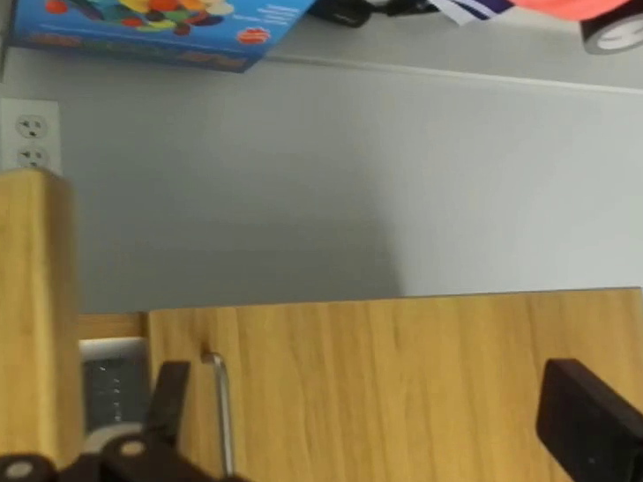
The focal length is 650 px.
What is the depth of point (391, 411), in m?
0.479
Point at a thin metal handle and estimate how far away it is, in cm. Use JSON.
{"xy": [212, 357], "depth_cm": 42.9}
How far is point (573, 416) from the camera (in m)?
0.143
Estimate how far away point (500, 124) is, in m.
1.026
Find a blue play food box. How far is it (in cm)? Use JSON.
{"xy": [208, 26], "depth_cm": 70.4}
